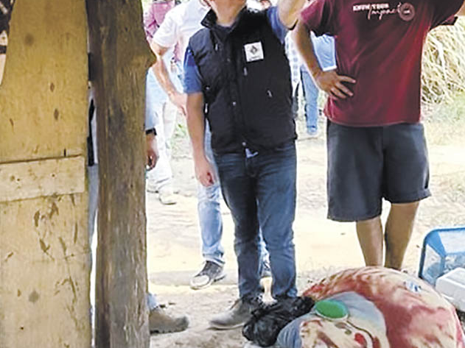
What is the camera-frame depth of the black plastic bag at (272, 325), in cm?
257.6
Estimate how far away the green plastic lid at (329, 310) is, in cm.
236.7
